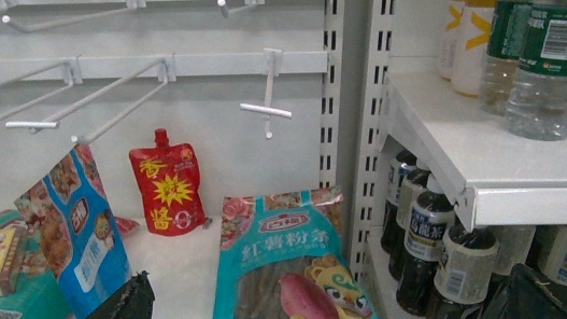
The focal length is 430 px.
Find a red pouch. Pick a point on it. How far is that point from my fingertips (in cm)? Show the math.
Where the fingertips would meet: at (324, 292), depth: about 10.0 cm
Red pouch: at (167, 171), depth: about 65.6 cm
Forward = object depth - fingertip depth = 65.6 - 10.0 = 55.6 cm
Right of the fingertips: about -19.0 cm
Down from the fingertips: about -5.7 cm
Total distance = sqrt(forward^2 + right^2 + down^2) = sqrt(55.6^2 + (-19.0)^2 + (-5.7)^2) = 59.0 cm
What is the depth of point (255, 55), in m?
0.601
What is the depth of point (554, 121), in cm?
40.1
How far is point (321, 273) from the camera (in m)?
0.544
